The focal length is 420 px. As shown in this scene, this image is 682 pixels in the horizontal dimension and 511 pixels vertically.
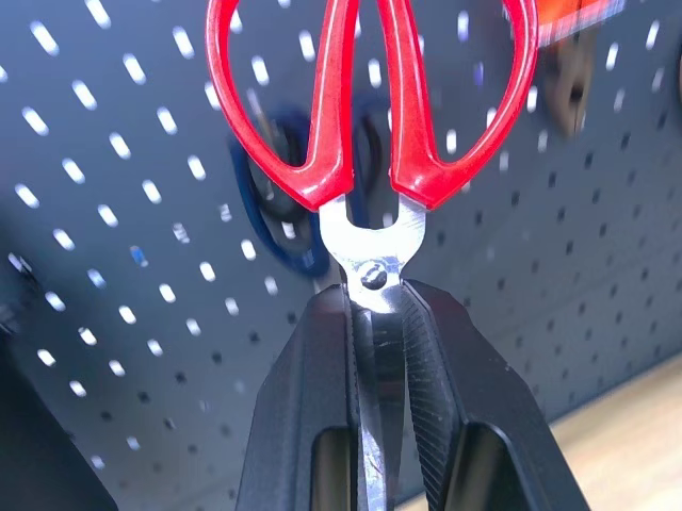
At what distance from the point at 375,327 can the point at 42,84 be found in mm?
163

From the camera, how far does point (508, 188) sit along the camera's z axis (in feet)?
0.71

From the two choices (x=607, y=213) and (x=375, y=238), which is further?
(x=607, y=213)

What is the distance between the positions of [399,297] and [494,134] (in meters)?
0.04

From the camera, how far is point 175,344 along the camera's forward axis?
0.708ft

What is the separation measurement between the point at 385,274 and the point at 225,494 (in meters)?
0.25

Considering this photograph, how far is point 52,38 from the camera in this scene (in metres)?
0.15

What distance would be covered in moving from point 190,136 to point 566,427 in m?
0.30

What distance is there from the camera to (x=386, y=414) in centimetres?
9.5

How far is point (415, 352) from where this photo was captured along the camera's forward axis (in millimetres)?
81

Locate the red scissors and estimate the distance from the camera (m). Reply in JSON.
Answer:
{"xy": [335, 101], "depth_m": 0.094}

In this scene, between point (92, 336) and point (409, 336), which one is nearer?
point (409, 336)

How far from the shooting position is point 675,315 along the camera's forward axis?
28.2 cm

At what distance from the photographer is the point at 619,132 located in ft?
0.71

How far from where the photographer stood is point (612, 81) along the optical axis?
7.94 inches

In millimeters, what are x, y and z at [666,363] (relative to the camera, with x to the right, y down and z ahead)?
(235, 77, 299)

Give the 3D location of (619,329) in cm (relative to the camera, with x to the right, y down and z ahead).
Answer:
(18.6, 4.8, 27.7)

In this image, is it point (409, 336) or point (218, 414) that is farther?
point (218, 414)
